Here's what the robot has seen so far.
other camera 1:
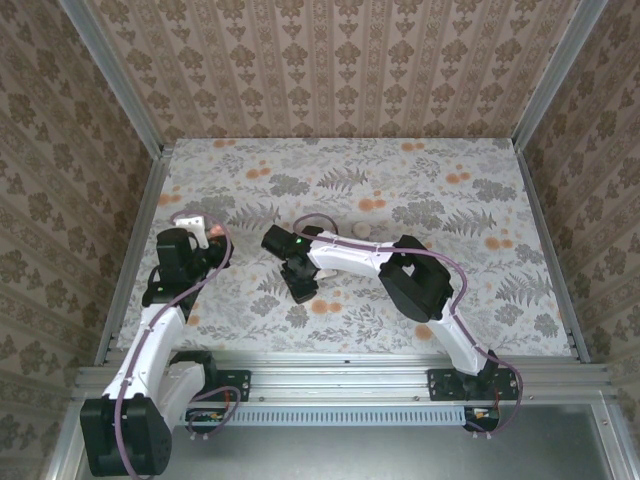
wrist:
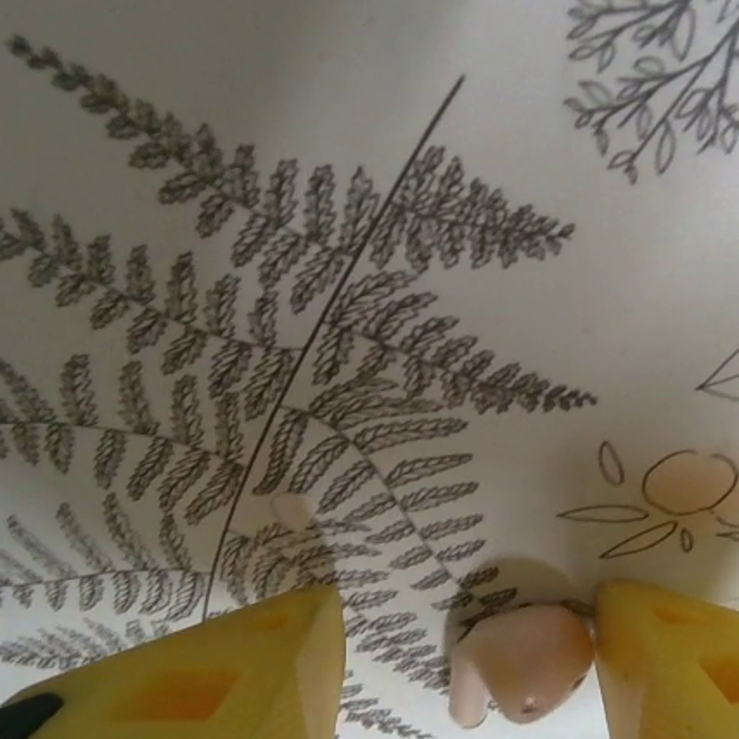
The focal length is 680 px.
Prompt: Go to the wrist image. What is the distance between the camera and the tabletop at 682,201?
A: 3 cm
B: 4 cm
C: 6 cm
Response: C

